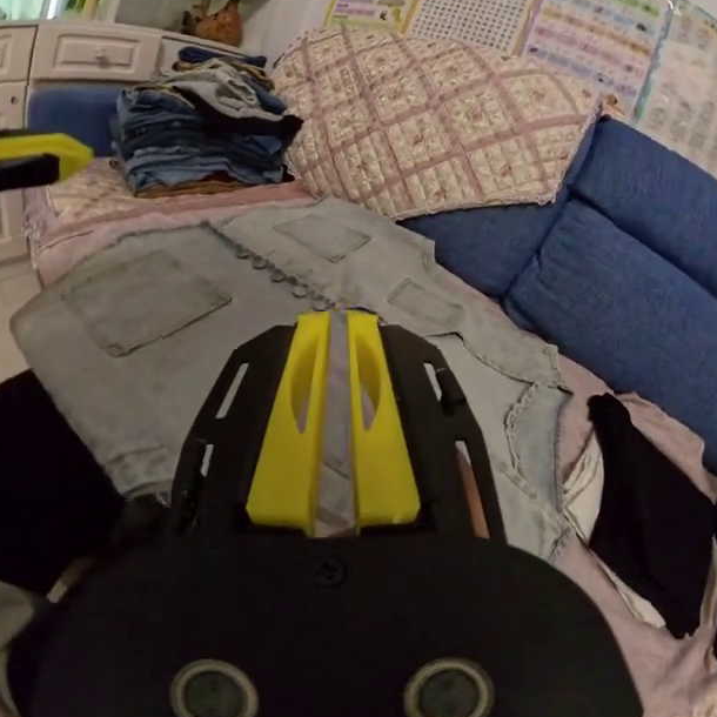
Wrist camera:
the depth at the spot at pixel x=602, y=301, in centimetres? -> Its depth is about 105.3 cm.
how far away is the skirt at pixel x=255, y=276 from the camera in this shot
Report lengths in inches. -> I'd estimate 34.9 in.
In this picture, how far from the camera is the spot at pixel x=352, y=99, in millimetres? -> 1362 mm.
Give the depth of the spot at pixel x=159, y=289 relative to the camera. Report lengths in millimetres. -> Roughly 708 mm.
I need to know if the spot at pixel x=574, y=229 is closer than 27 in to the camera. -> No.
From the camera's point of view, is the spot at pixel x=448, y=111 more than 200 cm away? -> No.
